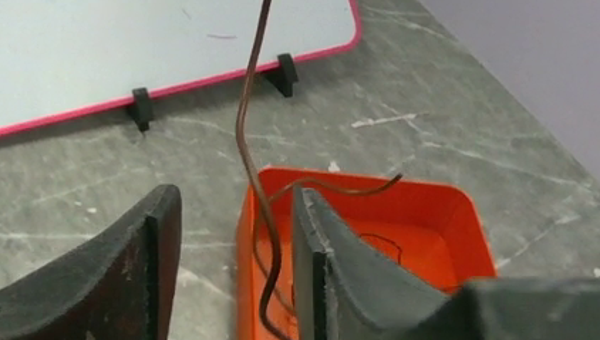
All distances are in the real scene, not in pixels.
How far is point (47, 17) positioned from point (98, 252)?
0.482 metres

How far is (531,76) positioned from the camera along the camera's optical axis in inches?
27.84

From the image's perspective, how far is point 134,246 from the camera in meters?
0.101

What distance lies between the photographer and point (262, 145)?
580 millimetres

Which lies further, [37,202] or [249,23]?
[249,23]

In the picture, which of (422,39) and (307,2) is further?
(422,39)

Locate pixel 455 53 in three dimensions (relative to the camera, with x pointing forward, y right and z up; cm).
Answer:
(76.5, 19.0, 14.4)

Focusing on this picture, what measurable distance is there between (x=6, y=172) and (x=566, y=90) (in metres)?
0.563

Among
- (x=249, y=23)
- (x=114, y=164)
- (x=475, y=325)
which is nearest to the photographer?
(x=475, y=325)

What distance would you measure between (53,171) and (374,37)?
416mm

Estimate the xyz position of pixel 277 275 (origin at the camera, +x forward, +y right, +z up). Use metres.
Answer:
(0.483, -0.018, -0.080)

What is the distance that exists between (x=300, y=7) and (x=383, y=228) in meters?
0.240

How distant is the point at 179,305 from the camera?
1.485 feet

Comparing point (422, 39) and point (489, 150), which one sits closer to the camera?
point (489, 150)

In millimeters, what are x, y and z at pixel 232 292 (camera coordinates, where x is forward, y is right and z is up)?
(470, -52, -91)

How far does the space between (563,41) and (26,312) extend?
0.687 m

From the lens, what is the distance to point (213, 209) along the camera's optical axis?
517 millimetres

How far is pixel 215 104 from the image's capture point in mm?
604

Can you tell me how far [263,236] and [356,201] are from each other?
0.083 m

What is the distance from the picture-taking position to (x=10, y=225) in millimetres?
462

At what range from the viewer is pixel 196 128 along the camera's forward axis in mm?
576

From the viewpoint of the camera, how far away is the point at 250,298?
0.407m

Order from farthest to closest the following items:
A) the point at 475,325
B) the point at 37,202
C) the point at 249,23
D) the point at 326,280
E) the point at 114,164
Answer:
the point at 249,23 > the point at 114,164 > the point at 37,202 > the point at 326,280 > the point at 475,325
